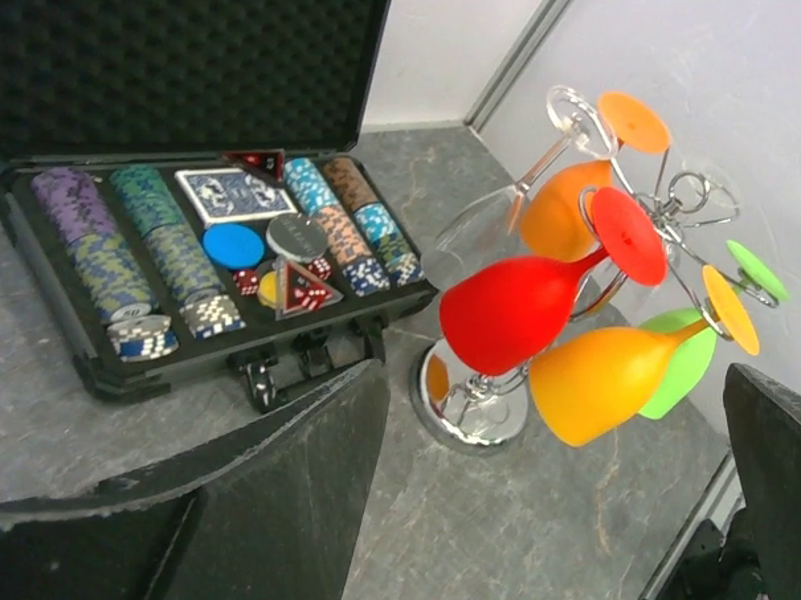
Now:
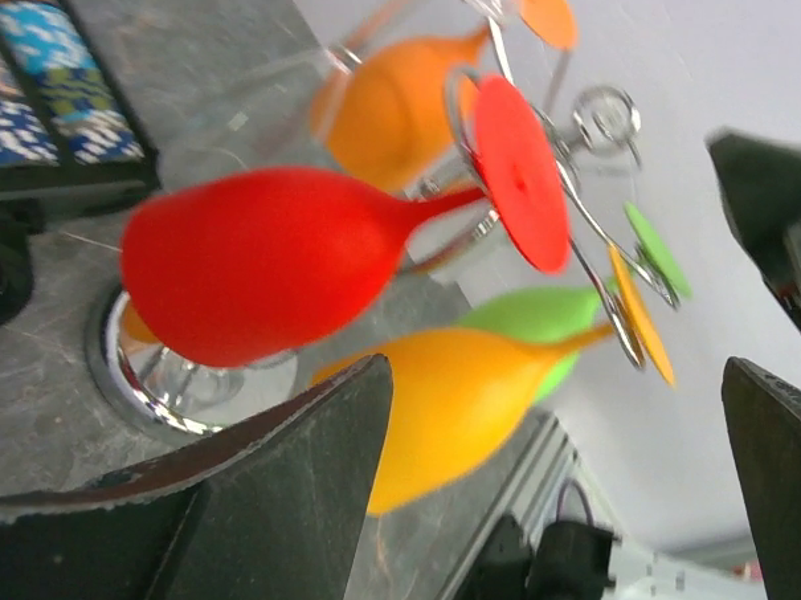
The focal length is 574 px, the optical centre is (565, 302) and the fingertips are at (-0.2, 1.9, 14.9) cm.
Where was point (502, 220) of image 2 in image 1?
[615, 262]
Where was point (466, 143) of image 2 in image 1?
[591, 225]
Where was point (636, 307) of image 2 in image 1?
[721, 297]
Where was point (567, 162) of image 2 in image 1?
[671, 222]
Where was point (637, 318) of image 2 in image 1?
[721, 303]
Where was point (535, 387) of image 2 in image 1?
[668, 367]
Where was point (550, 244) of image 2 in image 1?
[651, 271]
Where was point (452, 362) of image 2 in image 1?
[605, 349]
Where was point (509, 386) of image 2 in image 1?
[645, 362]
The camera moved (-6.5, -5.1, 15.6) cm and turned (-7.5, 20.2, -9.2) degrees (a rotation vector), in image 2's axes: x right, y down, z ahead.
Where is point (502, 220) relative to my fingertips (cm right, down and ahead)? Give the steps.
Same point in image 1: (615, 262)
Lens distortion: small
Corrected for the turn = (615, 262) rotated by (7.5, -20.2, 9.2) degrees = (421, 175)
Parallax in x = 421 - 502 = -81 px
Pixels from centre = 421 - 565 = -144 px
Depth = (focal length · move right - pixels from centre · move ahead) / parallax = (574 · (-6.5) - (-144) · 15.6) / (-81) = (-3731 - (-2246.4)) / (-81) = -1484.6 / (-81) = 18.3 cm
Right of the camera = (x - centre x) · depth / focal length = (502 - 565) · 18.3 / 574 = -2.0 cm
Down from the camera = (y - centre y) · depth / focal length = (220 - 302) · 18.3 / 574 = -2.6 cm
From the fingertips = (right, down, depth) - fingertips = (-2.0, -2.6, 18.3) - (-0.2, 1.9, 14.9) = (-1.8, -4.5, 3.4) cm
Between the fingers? no
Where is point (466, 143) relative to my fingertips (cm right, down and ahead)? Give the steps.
Same point in image 1: (591, 225)
Lens distortion: small
Corrected for the turn = (591, 225) rotated by (7.5, -20.2, 9.2) degrees = (401, 129)
Parallax in x = 401 - 466 = -65 px
Pixels from centre = 401 - 565 = -164 px
Depth = (focal length · move right - pixels from centre · move ahead) / parallax = (574 · (-6.5) - (-164) · 15.6) / (-65) = (-3731 - (-2558.4)) / (-65) = -1172.6 / (-65) = 18.0 cm
Right of the camera = (x - centre x) · depth / focal length = (466 - 565) · 18.0 / 574 = -3.1 cm
Down from the camera = (y - centre y) · depth / focal length = (143 - 302) · 18.0 / 574 = -5.0 cm
From the fingertips = (right, down, depth) - fingertips = (-3.1, -5.0, 18.0) - (-0.2, 1.9, 14.9) = (-2.9, -6.9, 3.1) cm
Between the fingers? no
